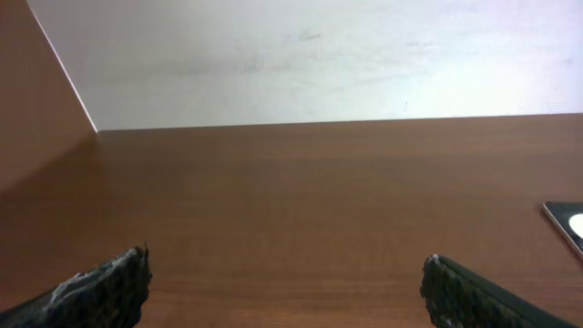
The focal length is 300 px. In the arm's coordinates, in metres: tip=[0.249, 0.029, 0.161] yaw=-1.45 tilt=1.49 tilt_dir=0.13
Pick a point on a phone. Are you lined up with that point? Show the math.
Phone: pixel (563, 213)
Spot straight below the gripper: below the image
Gap right in the image ~ 0.295 m
Gap up in the image ~ 0.197 m
Image right, in the arm's axes = (cos(yaw), sin(yaw)) = (cos(-1.45), sin(-1.45)) = (0.121, -0.993)
Image up, in the arm's axes = (-sin(yaw), cos(yaw)) = (0.993, 0.121)
Move = gap right * image right + gap up * image up = 0.295 * (0.121, -0.993) + 0.197 * (0.993, 0.121) = (0.231, -0.269) m
Target = tip + move = (0.249, 0.029) + (0.231, -0.269) = (0.480, -0.240) m
Distance to move = sqrt(0.231**2 + (-0.269)**2) = 0.355 m
Lined up (within 0.02 m)? 0.355 >= 0.02, so no
